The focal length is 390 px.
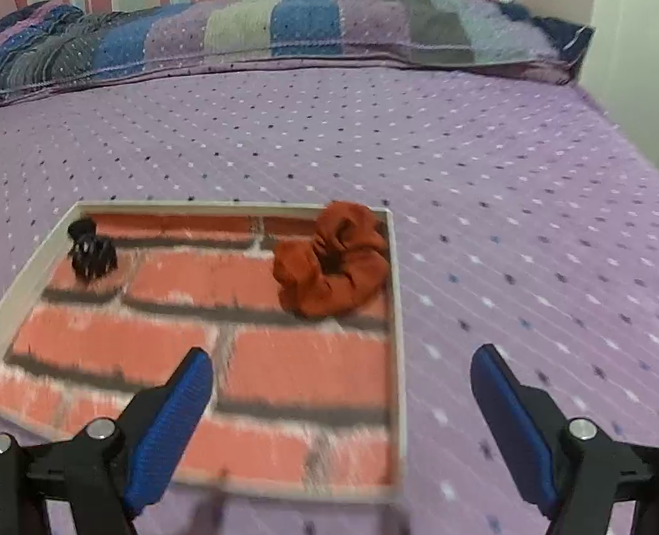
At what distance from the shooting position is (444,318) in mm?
294

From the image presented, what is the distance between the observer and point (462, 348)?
0.892 feet

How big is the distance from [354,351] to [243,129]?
1.344 ft

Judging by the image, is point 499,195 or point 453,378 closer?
point 453,378

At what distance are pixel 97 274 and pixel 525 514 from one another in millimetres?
386

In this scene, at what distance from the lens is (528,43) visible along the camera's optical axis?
0.795 metres

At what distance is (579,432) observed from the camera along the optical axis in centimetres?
6.8

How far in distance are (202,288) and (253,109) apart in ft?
1.390

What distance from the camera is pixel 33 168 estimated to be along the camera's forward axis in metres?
0.492

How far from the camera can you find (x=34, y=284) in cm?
29.7

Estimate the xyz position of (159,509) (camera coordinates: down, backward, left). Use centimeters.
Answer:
(14.5, -18.7, 10.1)

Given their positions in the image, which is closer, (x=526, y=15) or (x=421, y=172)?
(x=421, y=172)

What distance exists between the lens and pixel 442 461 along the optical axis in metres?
0.212

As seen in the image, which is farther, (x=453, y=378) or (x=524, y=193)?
(x=524, y=193)

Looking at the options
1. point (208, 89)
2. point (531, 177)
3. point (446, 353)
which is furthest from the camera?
point (208, 89)

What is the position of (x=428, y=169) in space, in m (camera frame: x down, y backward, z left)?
(-0.119, -0.461, -0.122)

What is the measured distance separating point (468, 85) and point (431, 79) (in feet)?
0.270

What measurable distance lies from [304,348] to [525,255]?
0.224m

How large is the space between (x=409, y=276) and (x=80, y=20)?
1.630m

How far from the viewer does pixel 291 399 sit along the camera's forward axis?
246mm

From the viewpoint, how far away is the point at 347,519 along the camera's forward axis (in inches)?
7.43

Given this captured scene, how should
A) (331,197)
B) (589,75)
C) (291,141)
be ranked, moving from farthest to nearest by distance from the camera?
1. (589,75)
2. (291,141)
3. (331,197)

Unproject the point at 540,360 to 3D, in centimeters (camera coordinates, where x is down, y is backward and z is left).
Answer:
(7.1, -25.7, -15.6)
